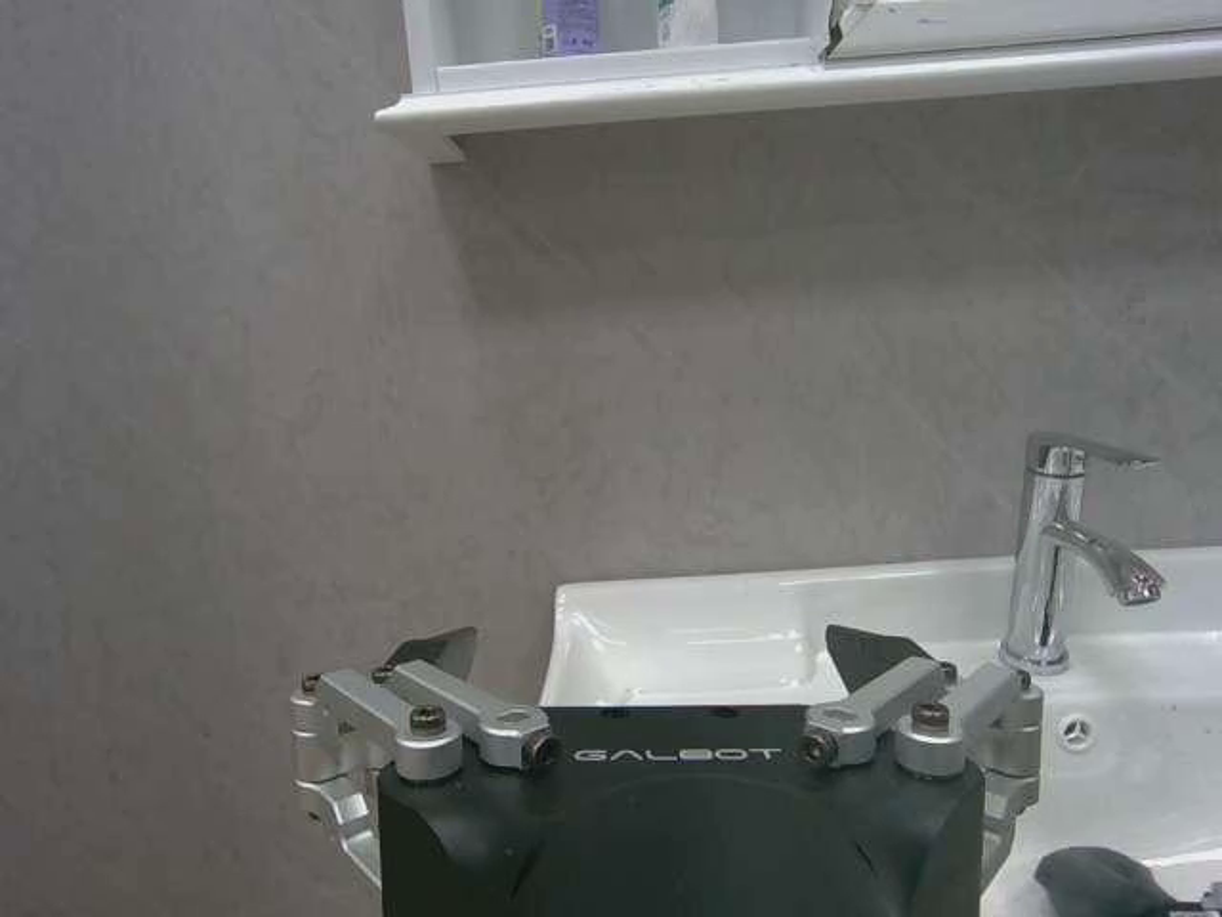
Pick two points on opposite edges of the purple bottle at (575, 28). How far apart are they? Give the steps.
Physical span ≈ 3.9 cm
Opposite edges: (541, 28), (598, 28)
Span in the image = 598 - 541 = 57 px
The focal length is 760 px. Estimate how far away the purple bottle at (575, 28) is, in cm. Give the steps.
Depth = focal length * physical span / span in the image = 760 * 3.9 / 57 = 52.0 cm
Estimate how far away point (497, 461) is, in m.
0.654
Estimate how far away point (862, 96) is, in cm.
48.9
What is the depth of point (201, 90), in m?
0.597
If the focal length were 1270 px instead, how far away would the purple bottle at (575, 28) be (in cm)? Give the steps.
Depth = focal length * physical span / span in the image = 1270 * 3.9 / 57 = 86.9 cm
